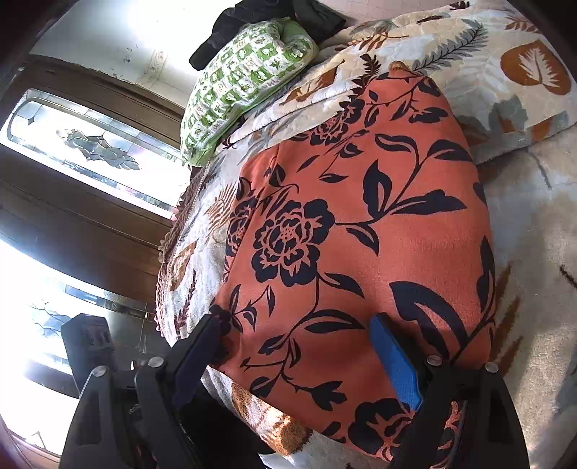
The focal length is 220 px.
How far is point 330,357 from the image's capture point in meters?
0.11

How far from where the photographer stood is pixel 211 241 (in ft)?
1.10

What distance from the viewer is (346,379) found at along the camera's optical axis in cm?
10.2

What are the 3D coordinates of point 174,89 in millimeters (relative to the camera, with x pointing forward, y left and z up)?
(830, 649, 898)

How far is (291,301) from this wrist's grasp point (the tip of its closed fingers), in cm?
1.5

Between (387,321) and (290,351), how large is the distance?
7.1 cm

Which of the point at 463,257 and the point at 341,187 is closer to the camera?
the point at 463,257

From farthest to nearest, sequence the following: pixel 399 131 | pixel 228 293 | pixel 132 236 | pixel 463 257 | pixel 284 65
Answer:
pixel 132 236 → pixel 284 65 → pixel 228 293 → pixel 399 131 → pixel 463 257

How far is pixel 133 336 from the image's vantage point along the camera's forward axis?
0.80 metres

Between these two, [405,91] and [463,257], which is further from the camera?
[405,91]

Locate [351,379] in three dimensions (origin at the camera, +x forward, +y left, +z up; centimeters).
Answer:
(10.0, -3.1, -6.6)

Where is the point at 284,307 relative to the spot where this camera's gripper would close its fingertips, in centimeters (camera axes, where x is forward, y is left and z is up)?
(1.7, 0.7, 0.1)

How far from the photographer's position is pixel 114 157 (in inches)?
28.32

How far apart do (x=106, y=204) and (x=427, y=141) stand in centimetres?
110.6

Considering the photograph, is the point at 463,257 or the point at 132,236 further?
the point at 132,236

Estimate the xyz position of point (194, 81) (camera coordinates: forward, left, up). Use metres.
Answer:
(0.804, 0.507, 0.892)

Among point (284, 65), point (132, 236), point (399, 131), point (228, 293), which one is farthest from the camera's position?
point (132, 236)

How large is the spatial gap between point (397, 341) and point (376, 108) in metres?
0.17

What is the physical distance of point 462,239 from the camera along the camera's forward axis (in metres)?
0.08

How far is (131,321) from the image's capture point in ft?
2.63

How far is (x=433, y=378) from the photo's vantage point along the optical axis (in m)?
0.06

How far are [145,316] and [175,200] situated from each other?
1.928ft

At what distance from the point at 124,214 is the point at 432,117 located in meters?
1.09

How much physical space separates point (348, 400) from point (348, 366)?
0.02 metres

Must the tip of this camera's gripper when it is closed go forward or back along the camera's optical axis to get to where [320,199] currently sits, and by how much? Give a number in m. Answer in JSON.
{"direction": "forward", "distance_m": 0.022}

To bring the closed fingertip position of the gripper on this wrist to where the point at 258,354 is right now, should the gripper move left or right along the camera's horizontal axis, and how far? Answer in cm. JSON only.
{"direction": "left", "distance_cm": 2.8}

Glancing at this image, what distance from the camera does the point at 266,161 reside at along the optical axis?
0.23m
